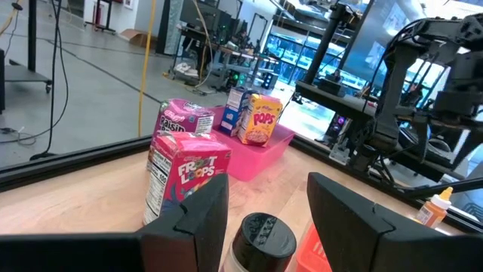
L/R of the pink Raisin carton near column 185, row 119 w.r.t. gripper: left
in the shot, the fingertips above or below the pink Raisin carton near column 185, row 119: below
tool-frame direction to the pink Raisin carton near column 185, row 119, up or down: down
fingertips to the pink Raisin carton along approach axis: 22.7 cm
